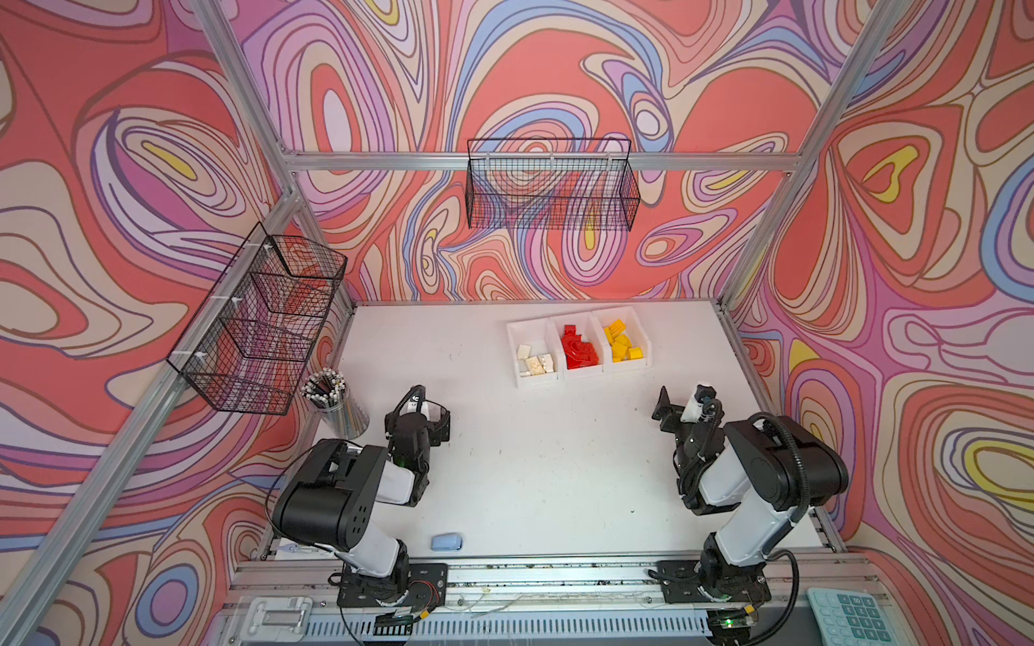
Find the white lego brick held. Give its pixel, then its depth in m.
(535, 366), 1.064 m
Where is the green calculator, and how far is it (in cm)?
(843, 617), 69.9 cm
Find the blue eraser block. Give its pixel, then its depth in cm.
(439, 542), 78.3 cm
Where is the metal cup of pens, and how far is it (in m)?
(326, 390), 0.854 m
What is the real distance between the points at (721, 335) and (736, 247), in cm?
25.9
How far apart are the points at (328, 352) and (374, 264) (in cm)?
29.3
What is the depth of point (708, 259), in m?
1.181
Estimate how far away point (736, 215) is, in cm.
107.1
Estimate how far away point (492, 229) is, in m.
1.102
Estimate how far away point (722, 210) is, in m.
1.057
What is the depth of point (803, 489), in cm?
47.6
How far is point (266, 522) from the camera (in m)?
0.449
